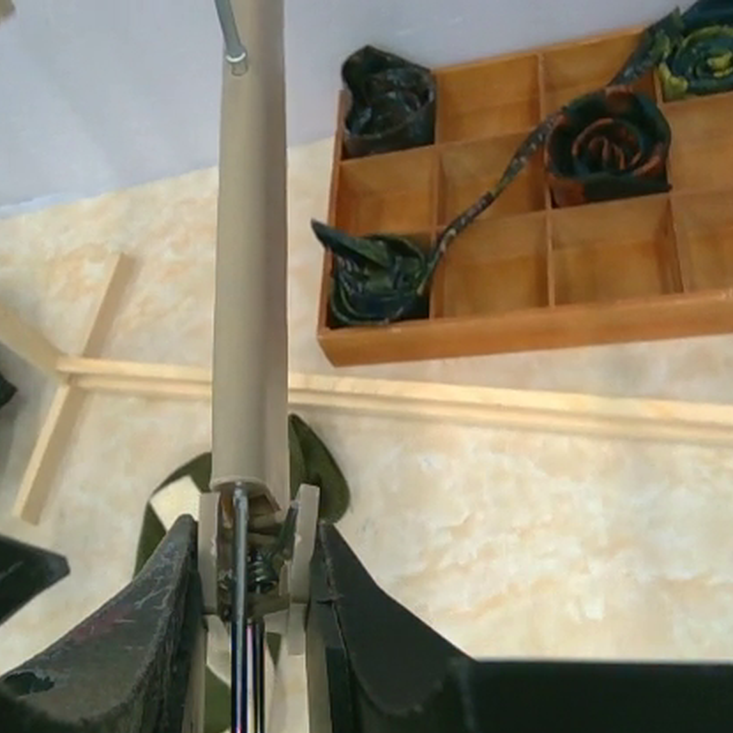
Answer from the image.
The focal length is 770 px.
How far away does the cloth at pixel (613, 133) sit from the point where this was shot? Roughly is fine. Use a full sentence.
Seen from the camera, the cloth at pixel (613, 133) lies at a depth of 57 cm.
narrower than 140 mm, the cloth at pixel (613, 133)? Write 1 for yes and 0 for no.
1
